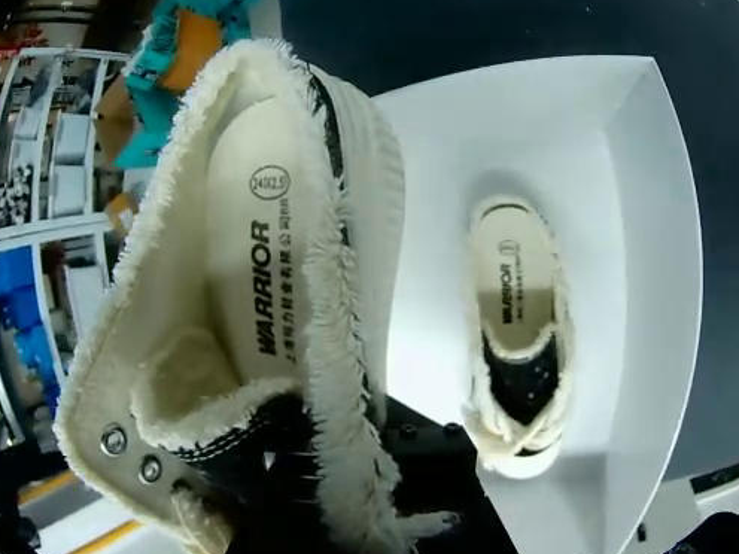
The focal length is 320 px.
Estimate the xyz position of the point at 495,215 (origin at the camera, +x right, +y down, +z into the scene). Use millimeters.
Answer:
(99, -49, 232)

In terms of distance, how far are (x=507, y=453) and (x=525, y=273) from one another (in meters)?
0.14

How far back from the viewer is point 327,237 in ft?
0.24

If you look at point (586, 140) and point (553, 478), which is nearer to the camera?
point (586, 140)

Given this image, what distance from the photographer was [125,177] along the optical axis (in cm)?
139.0

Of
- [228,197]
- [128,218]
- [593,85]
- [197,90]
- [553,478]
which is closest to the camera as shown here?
[197,90]

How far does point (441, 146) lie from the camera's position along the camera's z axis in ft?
0.89

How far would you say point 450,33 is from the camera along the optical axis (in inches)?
9.56

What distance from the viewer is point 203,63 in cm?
110.7

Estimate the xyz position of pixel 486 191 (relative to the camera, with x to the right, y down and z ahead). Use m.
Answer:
(0.104, -0.077, 0.261)

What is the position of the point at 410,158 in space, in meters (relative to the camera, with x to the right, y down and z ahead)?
(0.039, -0.114, 0.288)

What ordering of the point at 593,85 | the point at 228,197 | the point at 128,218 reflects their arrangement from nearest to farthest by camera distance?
the point at 228,197, the point at 593,85, the point at 128,218

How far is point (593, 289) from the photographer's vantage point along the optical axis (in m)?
0.23

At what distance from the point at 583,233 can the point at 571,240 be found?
13mm

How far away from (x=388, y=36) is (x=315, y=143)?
30.8 cm

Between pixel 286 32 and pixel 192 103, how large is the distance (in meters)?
0.39

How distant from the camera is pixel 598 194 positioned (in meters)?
0.21

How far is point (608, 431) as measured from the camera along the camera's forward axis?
0.23 metres

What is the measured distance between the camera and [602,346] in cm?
22.8

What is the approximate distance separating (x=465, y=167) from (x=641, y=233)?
0.17m

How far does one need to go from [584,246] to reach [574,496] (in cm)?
26.8

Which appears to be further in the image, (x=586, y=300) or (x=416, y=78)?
(x=416, y=78)

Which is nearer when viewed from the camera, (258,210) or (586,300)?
(258,210)
